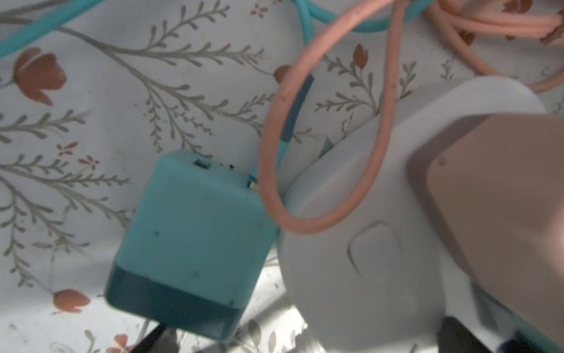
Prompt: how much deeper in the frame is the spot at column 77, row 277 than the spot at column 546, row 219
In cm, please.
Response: By about 7.2cm.

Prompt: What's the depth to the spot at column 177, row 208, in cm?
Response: Somewhere near 8.6cm.

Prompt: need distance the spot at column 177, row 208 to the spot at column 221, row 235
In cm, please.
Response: About 1.4cm apart.

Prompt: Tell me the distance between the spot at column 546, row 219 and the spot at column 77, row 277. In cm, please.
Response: Roughly 13.9cm in a straight line.

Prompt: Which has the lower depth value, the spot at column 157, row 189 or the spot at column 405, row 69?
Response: The closer one is the spot at column 157, row 189.

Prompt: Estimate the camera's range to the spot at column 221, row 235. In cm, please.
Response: 8.8cm from the camera.

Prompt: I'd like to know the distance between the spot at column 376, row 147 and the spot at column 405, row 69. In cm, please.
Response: I'd say 4.9cm.

